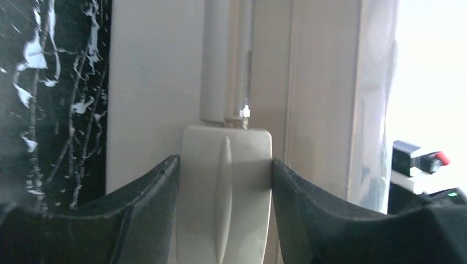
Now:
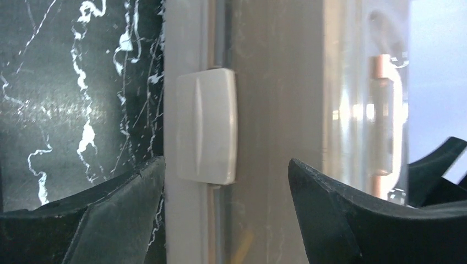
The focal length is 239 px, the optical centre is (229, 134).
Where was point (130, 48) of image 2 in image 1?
[43, 65]
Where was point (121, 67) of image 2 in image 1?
[28, 94]
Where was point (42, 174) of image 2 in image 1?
out of view
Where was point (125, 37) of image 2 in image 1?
[35, 48]
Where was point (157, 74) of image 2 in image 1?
[84, 101]
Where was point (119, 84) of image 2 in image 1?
[25, 121]
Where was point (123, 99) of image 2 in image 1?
[33, 143]
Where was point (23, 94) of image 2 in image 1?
out of view
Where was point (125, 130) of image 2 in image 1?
[37, 188]
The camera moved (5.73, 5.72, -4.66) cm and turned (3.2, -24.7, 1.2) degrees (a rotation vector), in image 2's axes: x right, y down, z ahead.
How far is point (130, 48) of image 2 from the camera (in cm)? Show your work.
Same point in image 1: (43, 65)
Lens distortion: small
Without the rotation = (43, 65) rotated by (-3.2, 24.7, -1.2) degrees = (173, 93)
Parallax in y = 93 - 48 = 45 px
Pixels from centre = 93 - 134 = -41 px
Depth = (focal length * move down - pixels from centre * move ahead) / parallax = (239 * 5.72 - (-41) * (-4.66)) / 45 = (1367.08 - 191.06) / 45 = 1176.02 / 45 = 26.1 cm
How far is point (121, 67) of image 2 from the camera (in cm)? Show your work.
Same point in image 1: (28, 94)
Lens distortion: small
Without the rotation = (28, 94) rotated by (-3.2, 24.7, -1.2) degrees = (164, 117)
Parallax in y = 117 - 67 = 50 px
Pixels from centre = 117 - 134 = -17 px
Depth = (focal length * move down - pixels from centre * move ahead) / parallax = (239 * 5.72 - (-17) * (-4.66)) / 50 = (1367.08 - 79.22) / 50 = 1287.86 / 50 = 25.8 cm
